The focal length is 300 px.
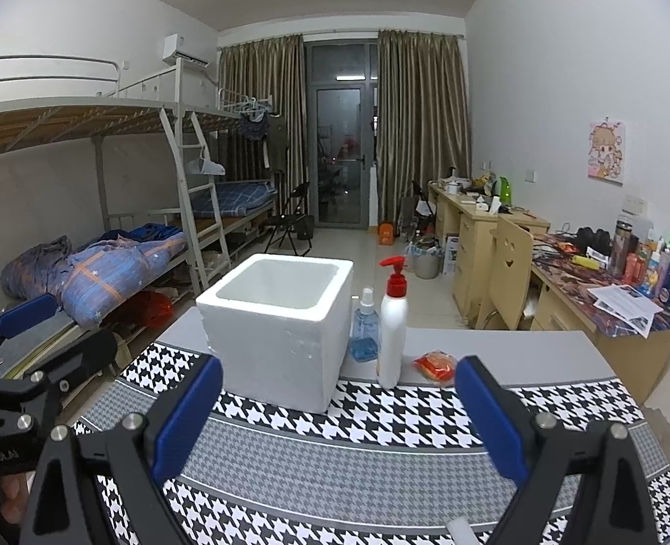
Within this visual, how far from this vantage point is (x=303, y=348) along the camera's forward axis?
33.8 centimetres

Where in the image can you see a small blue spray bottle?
(365, 332)

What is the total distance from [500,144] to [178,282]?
10.421ft

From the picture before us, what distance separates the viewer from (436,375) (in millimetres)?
429

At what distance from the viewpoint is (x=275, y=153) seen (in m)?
3.401

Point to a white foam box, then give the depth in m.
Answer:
(279, 327), 0.334 m

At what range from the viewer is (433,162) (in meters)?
3.473

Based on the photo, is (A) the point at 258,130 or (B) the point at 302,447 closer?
(B) the point at 302,447

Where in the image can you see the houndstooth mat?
(352, 469)

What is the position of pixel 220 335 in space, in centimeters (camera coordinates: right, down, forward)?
(-14.9, 8.2, 36.6)

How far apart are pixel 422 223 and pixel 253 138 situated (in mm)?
1976

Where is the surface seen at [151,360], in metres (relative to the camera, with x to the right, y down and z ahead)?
(-0.344, 0.164, 0.470)

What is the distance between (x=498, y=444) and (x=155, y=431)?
0.100 meters

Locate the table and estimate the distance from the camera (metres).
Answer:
(509, 351), 0.486 metres

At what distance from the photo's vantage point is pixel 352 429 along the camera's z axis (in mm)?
358

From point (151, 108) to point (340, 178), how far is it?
9.184 feet

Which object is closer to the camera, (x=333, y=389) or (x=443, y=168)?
(x=333, y=389)

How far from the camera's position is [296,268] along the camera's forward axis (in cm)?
48.4

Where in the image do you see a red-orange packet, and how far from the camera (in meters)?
(435, 365), 0.444 meters

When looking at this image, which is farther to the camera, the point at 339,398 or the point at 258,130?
the point at 258,130

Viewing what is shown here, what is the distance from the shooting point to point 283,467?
30.1cm

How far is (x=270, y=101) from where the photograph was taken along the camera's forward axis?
3330 mm
